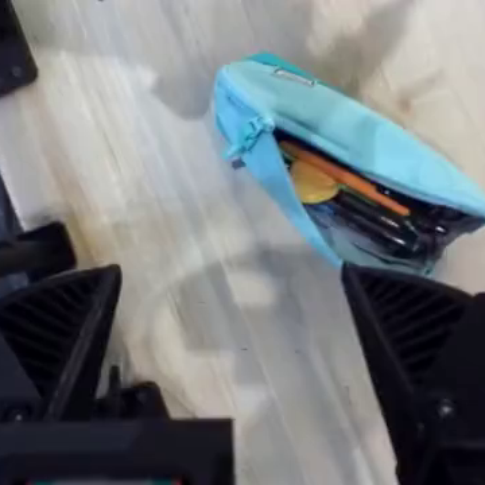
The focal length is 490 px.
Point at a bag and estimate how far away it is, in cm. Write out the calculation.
Location: (348, 135)
Edge pixels: (214, 85), (443, 249)
Size in pixels = √((443 - 214)² + (249 - 85)²) = 282 px
Actual size ≈ 22.1 cm
Distance from the camera = focal length × actual size / size in pixels = 490 × 22.1 / 282 = 38.4 cm
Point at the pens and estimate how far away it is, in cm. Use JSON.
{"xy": [353, 182], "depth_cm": 38.1}
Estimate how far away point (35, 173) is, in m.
0.464
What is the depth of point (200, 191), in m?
0.445
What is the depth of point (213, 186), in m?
0.443
